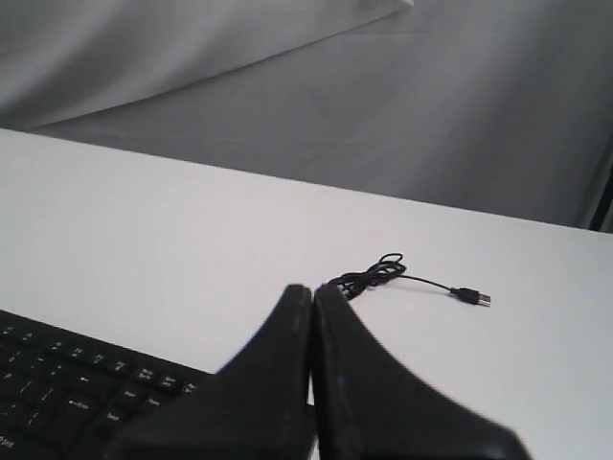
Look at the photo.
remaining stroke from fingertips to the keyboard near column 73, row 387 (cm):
17.7
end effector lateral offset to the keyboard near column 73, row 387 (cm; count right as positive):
-16.6
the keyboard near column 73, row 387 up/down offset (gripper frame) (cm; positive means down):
16.5
